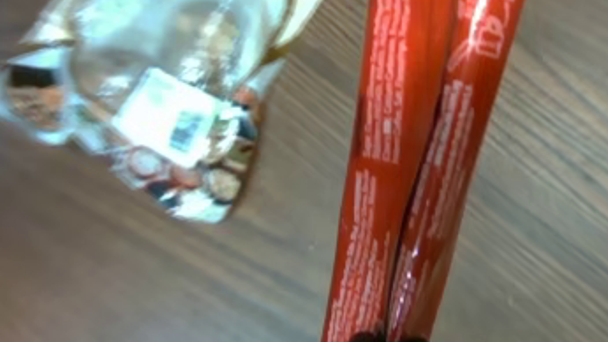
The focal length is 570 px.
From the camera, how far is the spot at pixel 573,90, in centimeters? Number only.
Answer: 28.4
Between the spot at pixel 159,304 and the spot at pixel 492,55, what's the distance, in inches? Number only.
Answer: 11.9
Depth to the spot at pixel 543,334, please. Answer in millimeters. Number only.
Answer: 283
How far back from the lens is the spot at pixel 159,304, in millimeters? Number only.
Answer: 349
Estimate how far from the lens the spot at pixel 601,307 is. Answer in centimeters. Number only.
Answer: 27.5
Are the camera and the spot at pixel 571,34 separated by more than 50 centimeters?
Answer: no
